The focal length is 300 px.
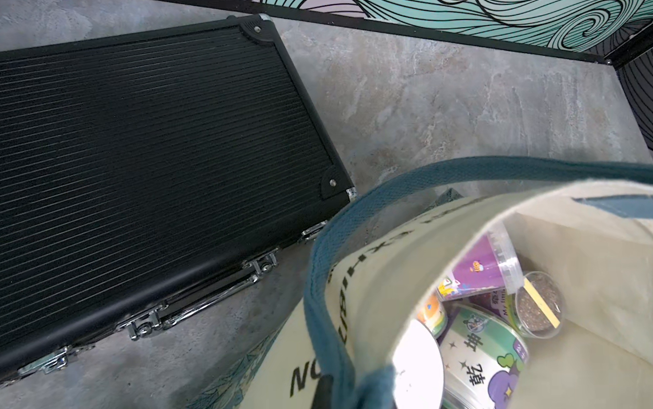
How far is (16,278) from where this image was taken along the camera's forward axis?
0.199m

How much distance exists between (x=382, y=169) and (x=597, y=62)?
628mm

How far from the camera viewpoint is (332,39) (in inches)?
16.17

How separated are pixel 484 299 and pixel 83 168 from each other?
33.4cm

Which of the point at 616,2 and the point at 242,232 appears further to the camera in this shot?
the point at 616,2

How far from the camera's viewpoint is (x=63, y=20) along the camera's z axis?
0.325m

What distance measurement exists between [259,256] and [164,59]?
17.7cm

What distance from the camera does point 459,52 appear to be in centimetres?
47.4

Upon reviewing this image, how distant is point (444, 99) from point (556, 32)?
13.24 inches

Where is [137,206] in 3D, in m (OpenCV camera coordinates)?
(-0.137, 0.002, 0.230)

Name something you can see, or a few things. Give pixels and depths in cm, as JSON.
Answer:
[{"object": "black ribbed case", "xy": [112, 152], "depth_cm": 23.7}]

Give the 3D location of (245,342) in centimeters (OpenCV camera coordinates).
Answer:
(-7.3, 11.8, 27.3)

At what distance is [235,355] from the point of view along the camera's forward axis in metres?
0.268

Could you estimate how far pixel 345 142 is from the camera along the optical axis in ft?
1.206

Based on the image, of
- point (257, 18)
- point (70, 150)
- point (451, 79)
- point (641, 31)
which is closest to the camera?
point (70, 150)

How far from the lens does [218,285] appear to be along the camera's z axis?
0.251 m

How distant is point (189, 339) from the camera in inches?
10.41

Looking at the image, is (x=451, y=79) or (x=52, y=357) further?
(x=451, y=79)
